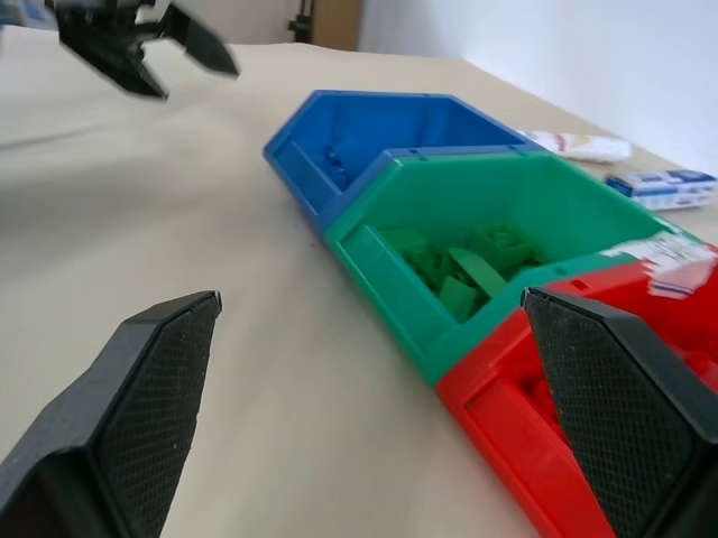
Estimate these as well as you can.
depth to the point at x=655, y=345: 7 centimeters
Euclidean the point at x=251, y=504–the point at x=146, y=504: 12 centimeters
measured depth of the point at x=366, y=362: 24 centimeters
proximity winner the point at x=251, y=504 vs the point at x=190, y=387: The point at x=190, y=387
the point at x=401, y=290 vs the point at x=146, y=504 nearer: The point at x=146, y=504
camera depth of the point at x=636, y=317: 8 centimeters
